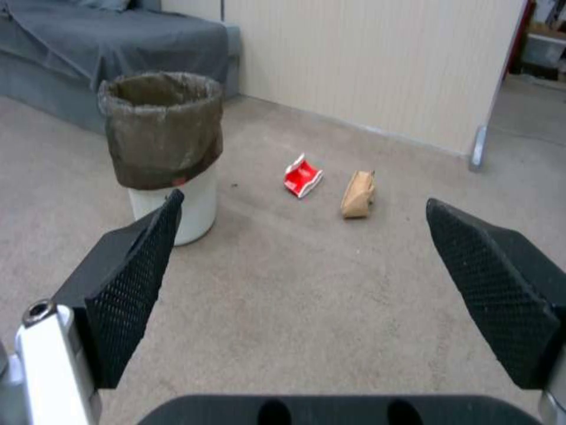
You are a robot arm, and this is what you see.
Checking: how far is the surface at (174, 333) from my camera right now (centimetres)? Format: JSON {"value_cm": 52.8}
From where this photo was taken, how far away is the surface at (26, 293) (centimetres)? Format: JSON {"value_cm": 56.5}
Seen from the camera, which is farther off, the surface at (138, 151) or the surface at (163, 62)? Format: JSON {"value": "surface at (163, 62)"}
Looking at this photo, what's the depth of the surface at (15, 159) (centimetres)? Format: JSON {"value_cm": 94.0}
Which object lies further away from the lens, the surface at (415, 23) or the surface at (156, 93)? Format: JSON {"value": "surface at (415, 23)"}
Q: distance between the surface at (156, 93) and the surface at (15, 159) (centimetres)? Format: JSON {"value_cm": 59.7}
